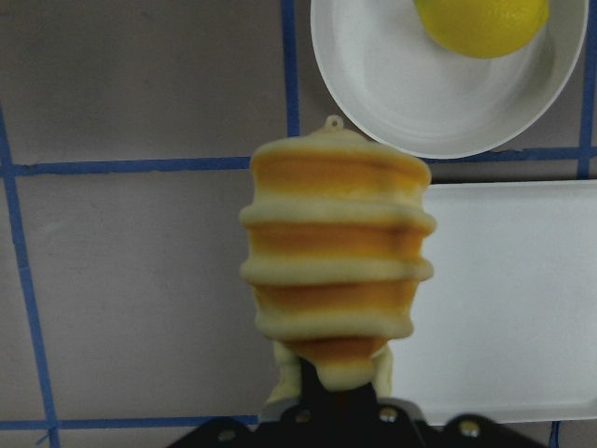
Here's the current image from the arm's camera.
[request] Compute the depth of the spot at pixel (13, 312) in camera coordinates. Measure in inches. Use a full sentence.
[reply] From the lens, the spot at pixel (13, 312) is about 15.1 in away.
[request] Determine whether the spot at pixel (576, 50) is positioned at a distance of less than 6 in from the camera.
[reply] no
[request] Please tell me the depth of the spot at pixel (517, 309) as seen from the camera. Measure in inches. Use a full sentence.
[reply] The camera is separated from the spot at pixel (517, 309) by 15.0 in.
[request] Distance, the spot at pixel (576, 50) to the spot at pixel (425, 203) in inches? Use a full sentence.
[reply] In the real scene, the spot at pixel (576, 50) and the spot at pixel (425, 203) are separated by 6.1 in, point to point.
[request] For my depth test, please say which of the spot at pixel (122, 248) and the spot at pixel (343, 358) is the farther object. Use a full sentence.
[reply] Of the spot at pixel (122, 248) and the spot at pixel (343, 358), the one sitting further away is the spot at pixel (122, 248).
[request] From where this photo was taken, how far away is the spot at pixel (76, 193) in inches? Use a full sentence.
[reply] The estimated depth of the spot at pixel (76, 193) from the camera is 14.2 in.
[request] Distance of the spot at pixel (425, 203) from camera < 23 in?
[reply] yes
